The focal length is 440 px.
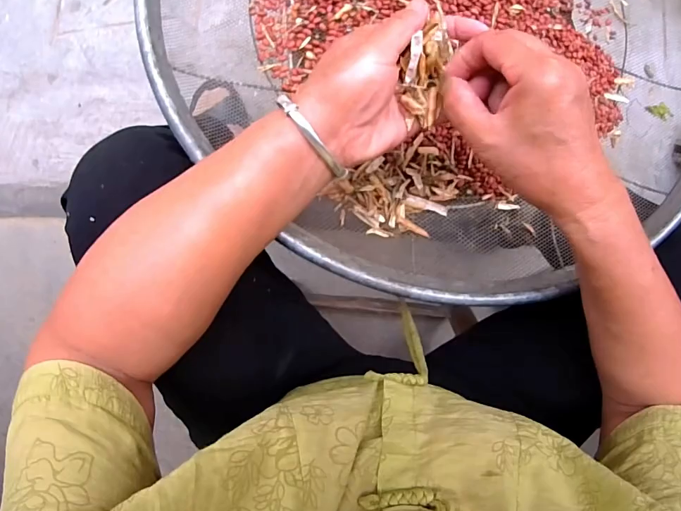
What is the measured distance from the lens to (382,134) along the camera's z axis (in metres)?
0.252

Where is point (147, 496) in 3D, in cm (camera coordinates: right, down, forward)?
(-8.0, 9.7, 14.6)

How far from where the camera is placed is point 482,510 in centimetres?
19.3

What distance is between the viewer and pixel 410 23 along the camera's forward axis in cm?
22.5

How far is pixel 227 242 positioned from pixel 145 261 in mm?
46

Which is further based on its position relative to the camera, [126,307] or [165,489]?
[126,307]

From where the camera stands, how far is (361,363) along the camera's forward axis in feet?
1.530

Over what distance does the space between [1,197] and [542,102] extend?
0.970 metres

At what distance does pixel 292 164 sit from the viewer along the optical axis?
23.2cm

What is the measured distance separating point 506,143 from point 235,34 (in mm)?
250

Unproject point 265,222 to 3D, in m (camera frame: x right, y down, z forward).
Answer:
(-0.042, -0.019, 0.242)

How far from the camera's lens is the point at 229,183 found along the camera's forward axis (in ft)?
0.733

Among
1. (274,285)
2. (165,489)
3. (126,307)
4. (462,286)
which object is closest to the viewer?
(165,489)

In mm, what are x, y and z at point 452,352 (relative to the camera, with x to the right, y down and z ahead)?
(129, 111, 482)

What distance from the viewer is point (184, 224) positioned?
219 mm

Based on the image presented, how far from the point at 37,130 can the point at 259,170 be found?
70.9 centimetres

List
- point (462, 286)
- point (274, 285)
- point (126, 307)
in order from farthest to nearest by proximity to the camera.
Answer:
point (274, 285), point (462, 286), point (126, 307)

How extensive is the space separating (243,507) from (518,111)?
0.768 ft

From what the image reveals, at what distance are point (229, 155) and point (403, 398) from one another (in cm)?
17.9

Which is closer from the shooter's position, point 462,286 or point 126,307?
point 126,307

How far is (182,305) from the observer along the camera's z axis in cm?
23.1

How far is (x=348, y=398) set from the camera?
0.248m
